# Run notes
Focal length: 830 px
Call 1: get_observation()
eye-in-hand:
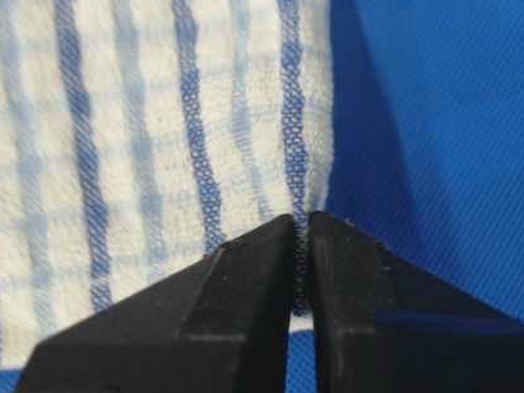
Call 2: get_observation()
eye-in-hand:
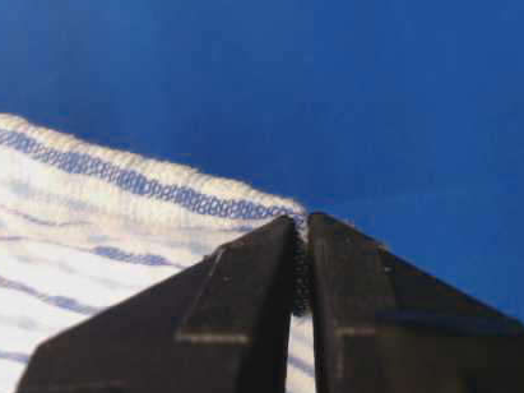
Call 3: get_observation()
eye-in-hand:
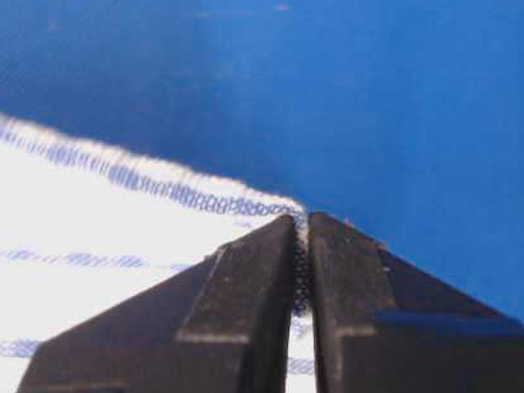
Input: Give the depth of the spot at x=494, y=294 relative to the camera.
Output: 257 mm.
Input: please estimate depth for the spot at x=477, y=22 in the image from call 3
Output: 262 mm.
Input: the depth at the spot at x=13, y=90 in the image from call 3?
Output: 235 mm.
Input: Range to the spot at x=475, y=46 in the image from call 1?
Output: 198 mm.
